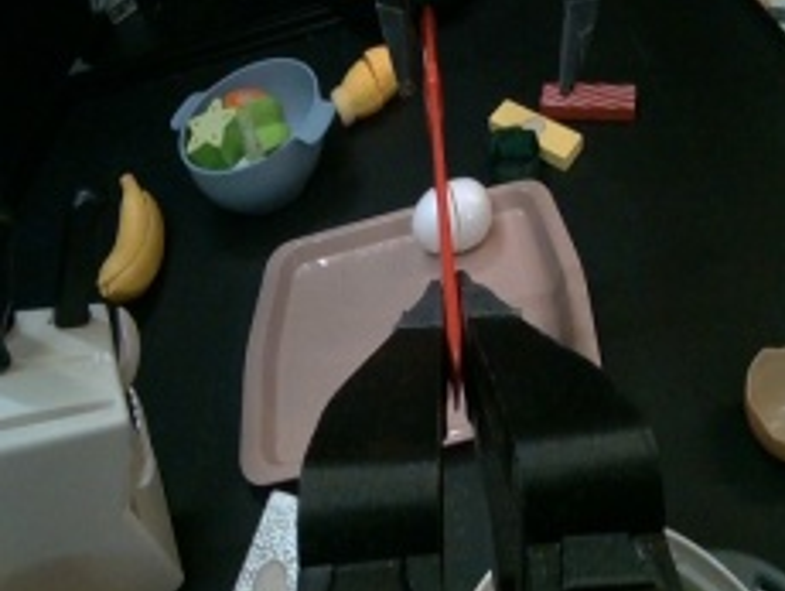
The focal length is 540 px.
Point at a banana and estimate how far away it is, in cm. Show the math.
Pixel: (134, 257)
Edge pixels: (118, 238), (161, 248)
Size in pixels = √((161 − 118)² + (248 − 238)²) = 44 px
Physical size ≈ 3.4 cm
Distance from the camera = focal length × physical size ÷ size in pixels = 540 × 3.4 ÷ 44 = 41.7 cm
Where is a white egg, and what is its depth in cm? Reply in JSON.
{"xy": [469, 203], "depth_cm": 38.3}
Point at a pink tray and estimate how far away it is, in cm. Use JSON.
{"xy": [325, 302], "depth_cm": 39.7}
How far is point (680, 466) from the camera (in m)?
0.290
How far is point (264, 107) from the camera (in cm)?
44.7
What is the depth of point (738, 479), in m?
0.280
